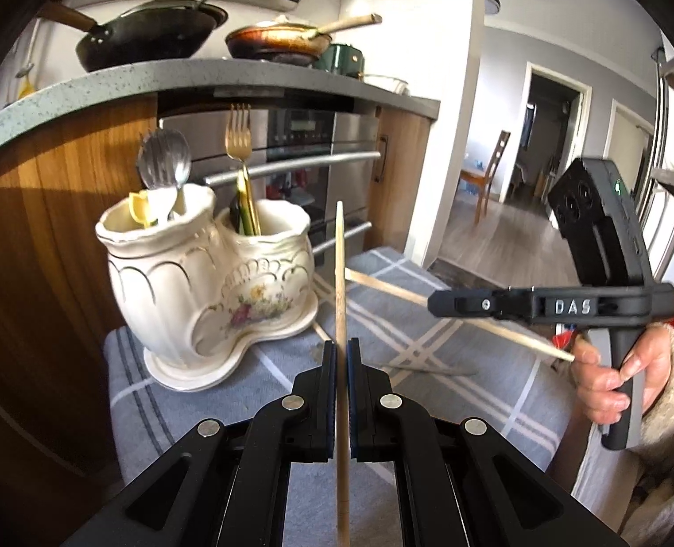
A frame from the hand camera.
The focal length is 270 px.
Is the grey counter at (166,83) nearer the camera than the spoon at (166,163), or is it the reverse?
(A) the spoon (B) the grey counter
(A)
i need the depth for the chair at (485,184)
(A) 56.9 cm (B) 106.7 cm (C) 200.2 cm
(C)
When you look at this photo, can you tell me which of the two, the gold fork at (239,140) or the grey checked cloth at (387,344), is positioned farther away from the camera that took it?
(A) the grey checked cloth (B) the gold fork
(A)
I'd like to know how much farther pixel (123,324) is than pixel (292,364) from where the camera is.
(A) 14.9 cm (B) 21.7 cm (C) 10.2 cm
(C)
Depth estimate for the white two-pot ceramic holder at (201,291), please.
(A) 30.3 cm (B) 15.5 cm
(B)
Determine the distance from the grey checked cloth at (387,344) to the white two-pot ceramic holder at (201,291).
(A) 19.4 cm (B) 9.6 cm
(A)
